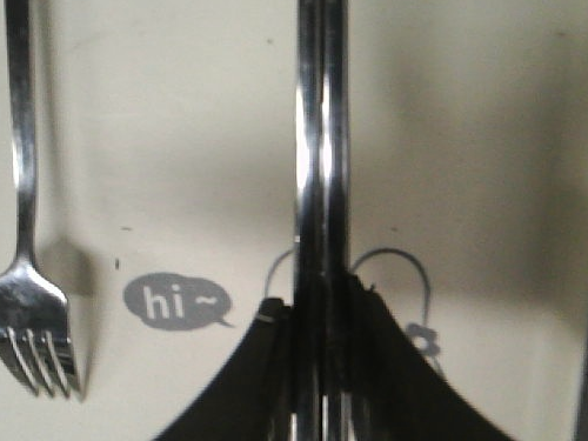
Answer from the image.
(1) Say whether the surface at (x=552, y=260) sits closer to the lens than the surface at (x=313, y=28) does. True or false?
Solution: False
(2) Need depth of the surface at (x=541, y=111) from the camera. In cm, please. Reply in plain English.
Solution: It's about 14.9 cm away.
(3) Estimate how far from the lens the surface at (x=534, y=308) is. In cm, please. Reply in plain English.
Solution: Looks like 16.4 cm.
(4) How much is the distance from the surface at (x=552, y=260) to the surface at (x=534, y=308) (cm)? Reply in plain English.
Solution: About 1.5 cm, straight-line.
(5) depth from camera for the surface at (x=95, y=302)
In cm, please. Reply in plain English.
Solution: The camera is 17.8 cm from the surface at (x=95, y=302).
